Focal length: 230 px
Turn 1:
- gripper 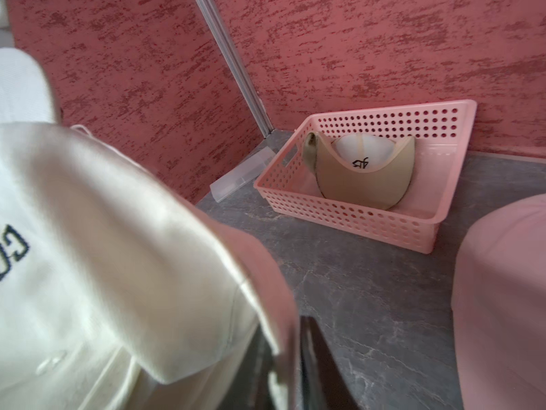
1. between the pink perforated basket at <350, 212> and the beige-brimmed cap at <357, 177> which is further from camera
the beige-brimmed cap
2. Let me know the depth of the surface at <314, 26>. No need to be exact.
approx. 0.48 m
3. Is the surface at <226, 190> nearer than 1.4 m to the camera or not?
yes
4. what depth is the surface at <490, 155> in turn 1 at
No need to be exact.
approx. 0.37 m
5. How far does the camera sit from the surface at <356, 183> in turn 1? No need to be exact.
approx. 0.42 m
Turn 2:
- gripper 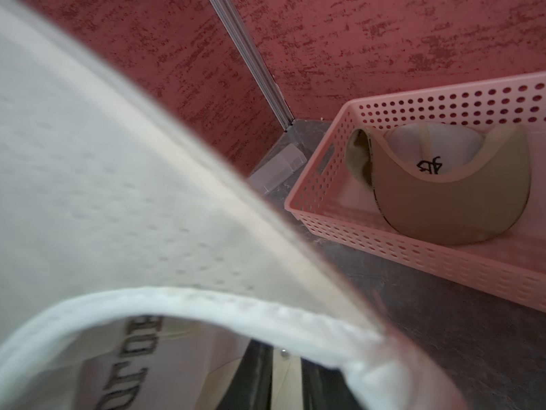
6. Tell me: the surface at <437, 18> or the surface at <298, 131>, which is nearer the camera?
the surface at <437, 18>
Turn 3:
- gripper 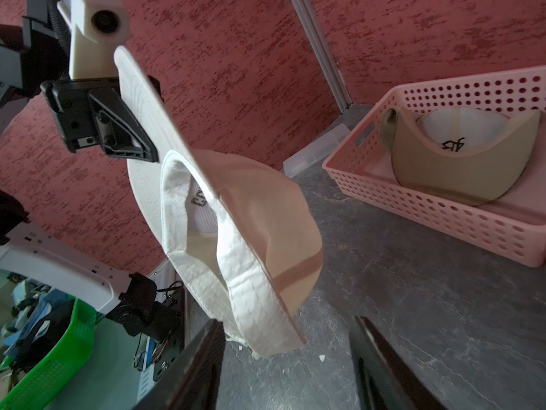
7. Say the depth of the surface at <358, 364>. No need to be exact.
approx. 0.08 m
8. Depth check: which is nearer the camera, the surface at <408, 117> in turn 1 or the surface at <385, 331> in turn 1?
the surface at <385, 331> in turn 1
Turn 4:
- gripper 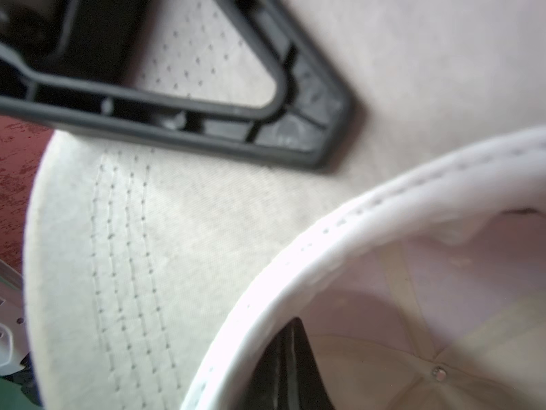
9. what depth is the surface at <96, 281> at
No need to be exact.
approx. 0.07 m
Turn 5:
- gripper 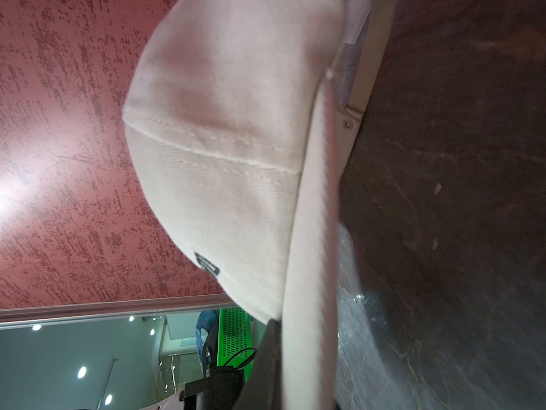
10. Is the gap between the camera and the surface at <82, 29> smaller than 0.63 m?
yes
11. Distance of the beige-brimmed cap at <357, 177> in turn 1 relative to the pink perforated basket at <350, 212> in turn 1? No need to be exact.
approx. 0.11 m
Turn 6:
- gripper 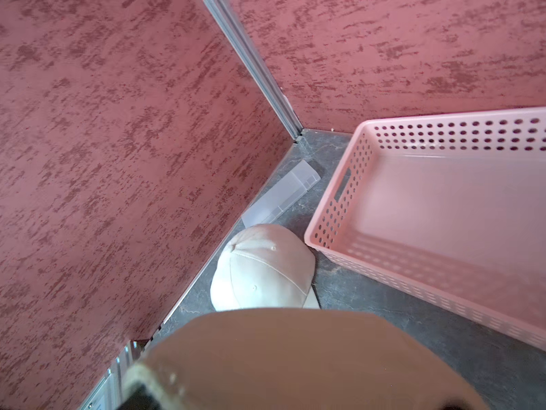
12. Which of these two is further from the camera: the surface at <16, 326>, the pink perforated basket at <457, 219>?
the surface at <16, 326>
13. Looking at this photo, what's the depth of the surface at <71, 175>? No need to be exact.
approx. 0.46 m
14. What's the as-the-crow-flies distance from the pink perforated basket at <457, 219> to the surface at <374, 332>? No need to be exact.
approx. 0.34 m
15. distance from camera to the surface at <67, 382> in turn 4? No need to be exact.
approx. 0.07 m
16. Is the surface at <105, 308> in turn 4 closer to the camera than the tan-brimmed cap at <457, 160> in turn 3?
yes
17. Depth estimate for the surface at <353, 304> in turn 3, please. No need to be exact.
approx. 0.34 m
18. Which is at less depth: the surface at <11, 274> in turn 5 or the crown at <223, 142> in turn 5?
the crown at <223, 142> in turn 5
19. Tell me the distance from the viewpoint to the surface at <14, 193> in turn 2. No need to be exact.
approx. 0.05 m
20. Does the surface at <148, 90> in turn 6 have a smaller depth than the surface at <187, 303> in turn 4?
no
